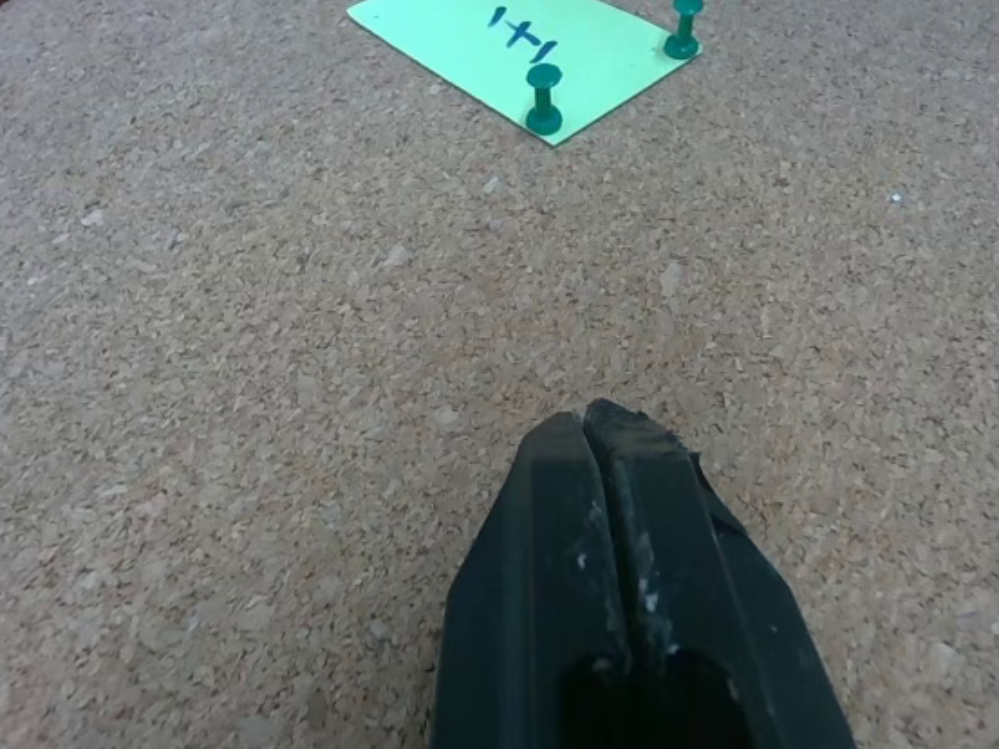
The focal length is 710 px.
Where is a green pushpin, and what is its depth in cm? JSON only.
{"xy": [542, 118], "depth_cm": 14.6}
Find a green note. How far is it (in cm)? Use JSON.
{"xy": [483, 18], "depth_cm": 17.4}
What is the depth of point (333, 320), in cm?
12.0
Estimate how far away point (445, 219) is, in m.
0.133
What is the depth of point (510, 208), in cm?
13.4
